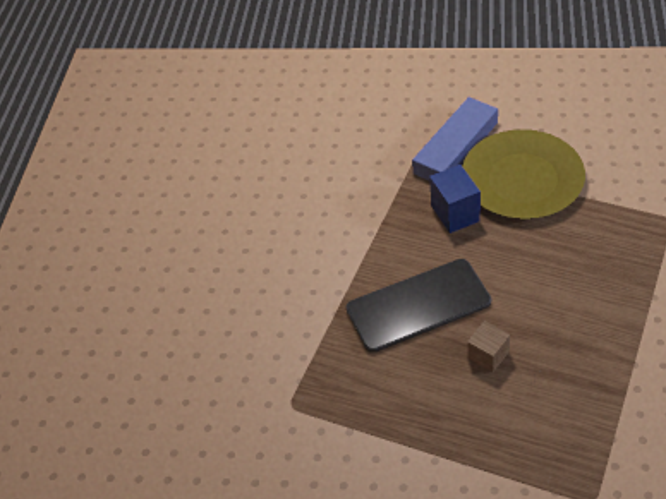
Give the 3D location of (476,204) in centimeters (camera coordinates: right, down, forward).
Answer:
(17.1, -5.3, 113.9)

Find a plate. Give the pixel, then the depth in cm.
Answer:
[526,174], 120.1 cm

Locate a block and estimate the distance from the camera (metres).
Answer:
(455, 138), 1.223 metres

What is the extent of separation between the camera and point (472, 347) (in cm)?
101.9

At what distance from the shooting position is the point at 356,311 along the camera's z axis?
109.1cm

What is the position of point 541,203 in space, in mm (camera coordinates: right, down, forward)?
(255, -57, 1162)

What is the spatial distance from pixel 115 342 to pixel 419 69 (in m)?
0.57

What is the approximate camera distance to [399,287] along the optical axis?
43.52 inches

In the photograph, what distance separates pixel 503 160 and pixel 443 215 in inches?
5.14

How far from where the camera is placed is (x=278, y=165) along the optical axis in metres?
1.26

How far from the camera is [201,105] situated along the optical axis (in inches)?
53.31

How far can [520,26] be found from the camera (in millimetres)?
2775

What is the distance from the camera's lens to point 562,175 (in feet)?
3.90

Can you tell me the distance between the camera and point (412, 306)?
108.6cm
